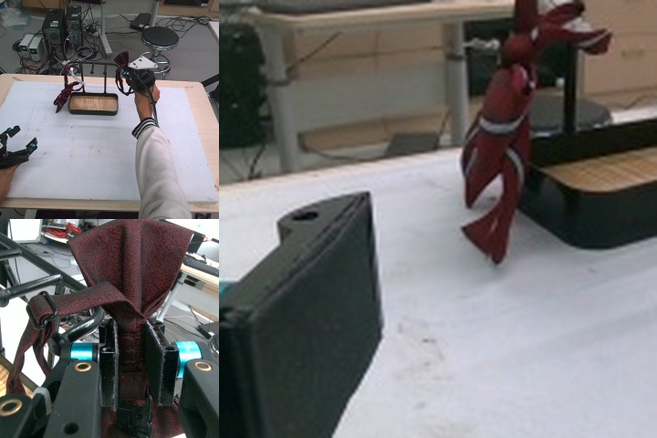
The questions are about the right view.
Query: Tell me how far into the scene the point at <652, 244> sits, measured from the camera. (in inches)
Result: 11.7
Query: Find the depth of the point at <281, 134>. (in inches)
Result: 73.1
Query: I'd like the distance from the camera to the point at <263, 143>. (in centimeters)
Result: 292.9
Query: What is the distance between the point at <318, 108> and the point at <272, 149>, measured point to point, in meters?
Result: 1.061
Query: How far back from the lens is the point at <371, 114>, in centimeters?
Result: 204.7
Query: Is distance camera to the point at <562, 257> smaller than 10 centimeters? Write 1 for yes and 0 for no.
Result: 0
